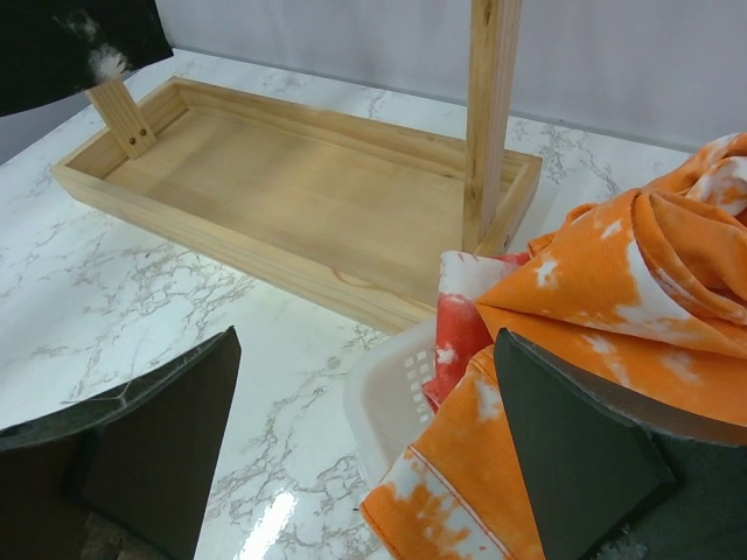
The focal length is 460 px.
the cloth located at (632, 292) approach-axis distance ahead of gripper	0.038 metres.
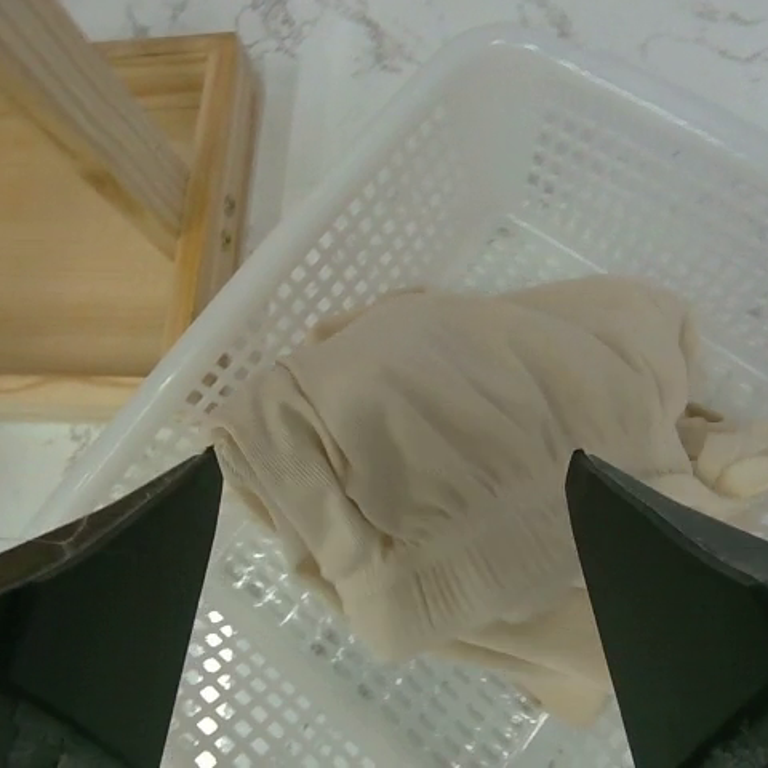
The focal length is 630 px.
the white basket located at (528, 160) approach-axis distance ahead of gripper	0.230 metres.
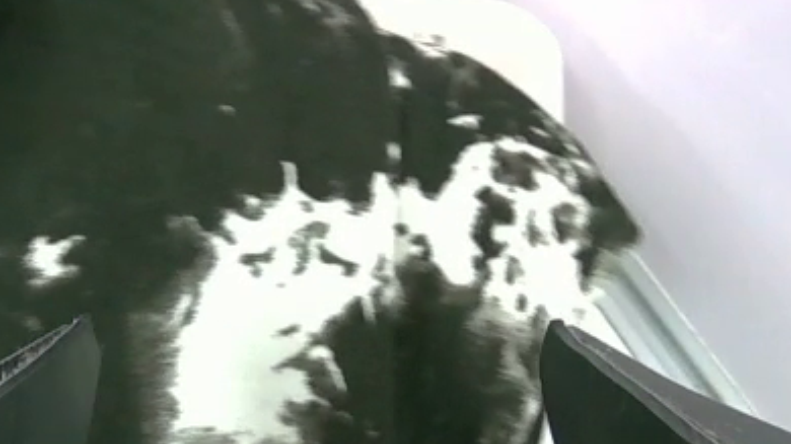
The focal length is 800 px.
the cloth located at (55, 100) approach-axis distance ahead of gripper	0.087 metres.
